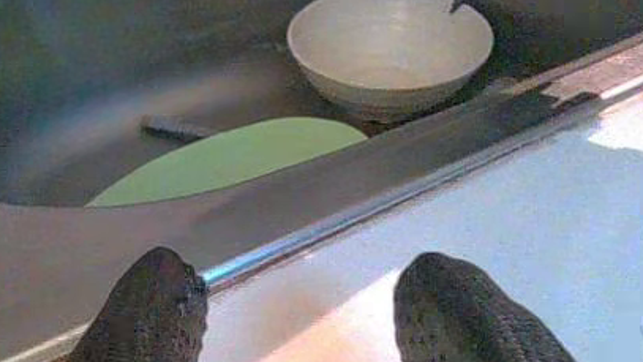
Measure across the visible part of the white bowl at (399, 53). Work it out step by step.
True size ≈ 15.4 cm
Edge pixels: (293, 53), (488, 53)
Size in the image = 488 - 293 = 195 px
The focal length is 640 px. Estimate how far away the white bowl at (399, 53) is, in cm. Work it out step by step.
Depth = focal length × true size / size in the image = 640 × 15.4 / 195 = 50.5 cm
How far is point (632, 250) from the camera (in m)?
0.156
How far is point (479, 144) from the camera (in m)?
0.189
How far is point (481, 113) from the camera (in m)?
0.201
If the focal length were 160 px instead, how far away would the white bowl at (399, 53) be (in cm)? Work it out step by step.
Depth = focal length × true size / size in the image = 160 × 15.4 / 195 = 12.6 cm
